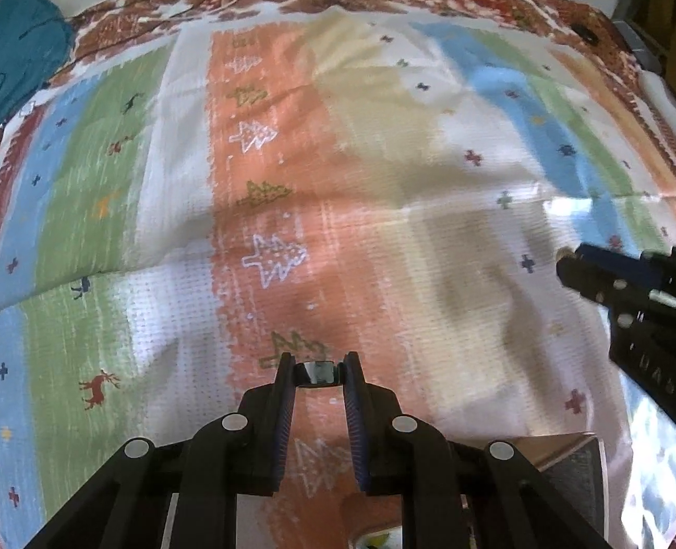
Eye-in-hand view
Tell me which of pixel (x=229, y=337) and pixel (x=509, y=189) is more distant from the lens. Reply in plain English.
pixel (x=509, y=189)

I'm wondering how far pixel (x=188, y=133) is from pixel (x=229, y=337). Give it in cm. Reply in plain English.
Roughly 20.3 cm.

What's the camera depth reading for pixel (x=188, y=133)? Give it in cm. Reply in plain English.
It's 26.0 cm away.

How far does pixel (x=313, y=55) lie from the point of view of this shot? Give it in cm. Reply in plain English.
Roughly 32.4 cm from the viewpoint.

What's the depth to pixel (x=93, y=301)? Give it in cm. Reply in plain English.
Maybe 17.9 cm.

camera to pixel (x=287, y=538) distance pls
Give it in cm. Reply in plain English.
It's about 13.6 cm away.

